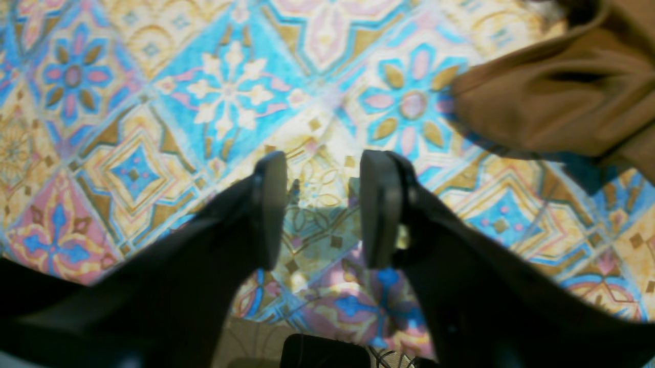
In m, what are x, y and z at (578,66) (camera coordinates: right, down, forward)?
(0.122, -0.060, 0.135)

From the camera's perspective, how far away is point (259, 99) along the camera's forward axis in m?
0.19

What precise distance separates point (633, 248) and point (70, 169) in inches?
14.89

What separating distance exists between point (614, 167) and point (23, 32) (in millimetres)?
428

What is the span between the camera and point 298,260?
0.599 ft

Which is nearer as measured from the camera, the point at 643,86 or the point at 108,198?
the point at 643,86

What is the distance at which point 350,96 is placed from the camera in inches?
7.00

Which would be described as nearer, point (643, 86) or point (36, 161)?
point (643, 86)

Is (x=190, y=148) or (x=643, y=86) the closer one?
(x=643, y=86)

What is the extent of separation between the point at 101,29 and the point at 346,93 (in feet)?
0.63

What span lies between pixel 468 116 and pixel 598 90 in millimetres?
59

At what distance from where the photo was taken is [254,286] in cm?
18.6

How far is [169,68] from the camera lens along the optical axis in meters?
0.20

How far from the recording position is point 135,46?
0.20m

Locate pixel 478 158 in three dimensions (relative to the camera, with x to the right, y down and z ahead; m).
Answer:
(0.088, -0.017, 0.168)

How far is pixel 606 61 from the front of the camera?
13.6 centimetres

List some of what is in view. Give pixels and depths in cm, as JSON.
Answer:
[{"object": "shirt", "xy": [558, 97], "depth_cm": 13.8}]

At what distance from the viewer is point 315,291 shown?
0.18 metres
